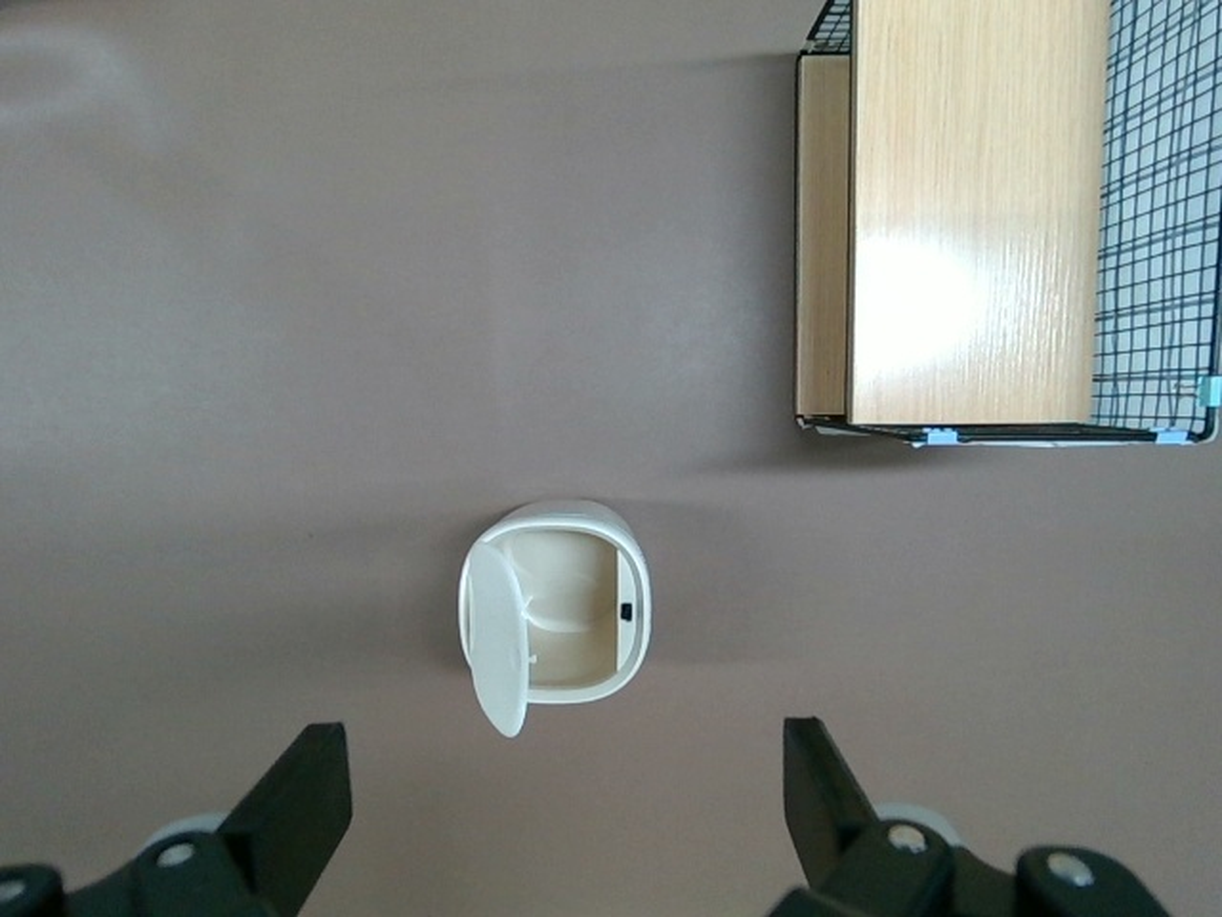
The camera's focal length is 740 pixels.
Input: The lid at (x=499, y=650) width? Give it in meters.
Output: Just about 0.041 m.
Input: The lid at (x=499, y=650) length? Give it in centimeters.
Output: I'd put the lid at (x=499, y=650) at 11.6 cm.
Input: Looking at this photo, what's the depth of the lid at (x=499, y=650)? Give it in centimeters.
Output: About 50.9 cm from the camera.
